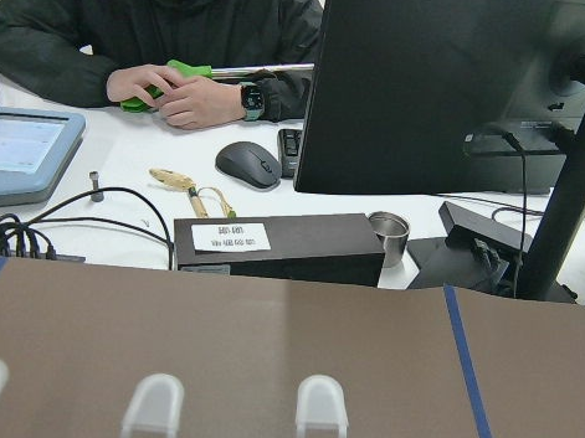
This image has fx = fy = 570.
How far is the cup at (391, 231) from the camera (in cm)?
74.1
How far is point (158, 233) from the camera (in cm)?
72.2
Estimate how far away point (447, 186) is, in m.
0.64
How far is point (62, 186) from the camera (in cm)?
76.7
